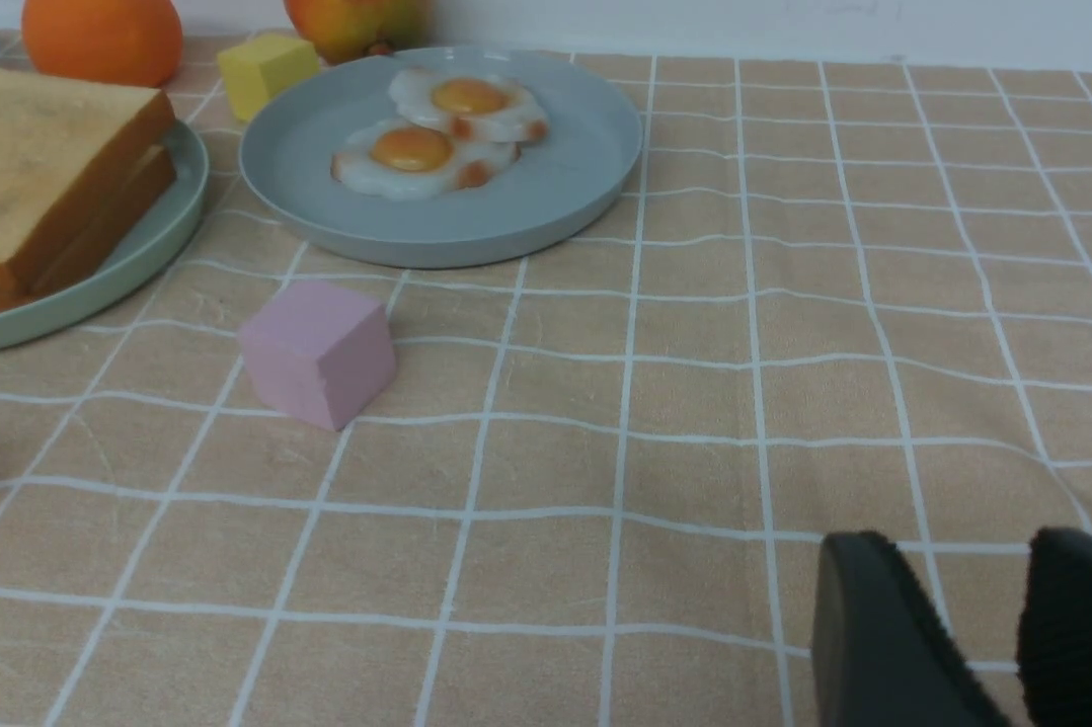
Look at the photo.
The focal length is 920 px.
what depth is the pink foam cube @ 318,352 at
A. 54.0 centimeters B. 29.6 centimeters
B
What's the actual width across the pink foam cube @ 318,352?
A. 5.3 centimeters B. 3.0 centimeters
A
